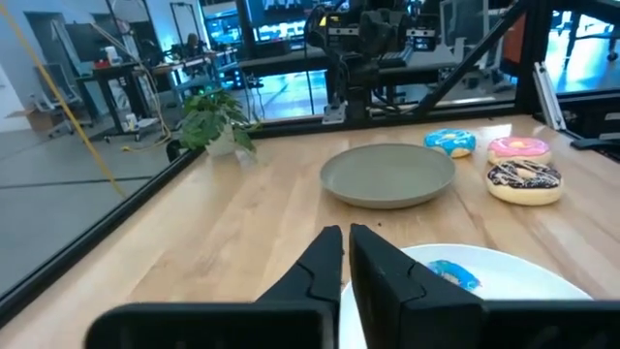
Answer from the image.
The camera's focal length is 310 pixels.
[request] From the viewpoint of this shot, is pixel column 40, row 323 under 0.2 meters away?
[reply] nope
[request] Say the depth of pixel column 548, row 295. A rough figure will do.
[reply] ~0.24 meters
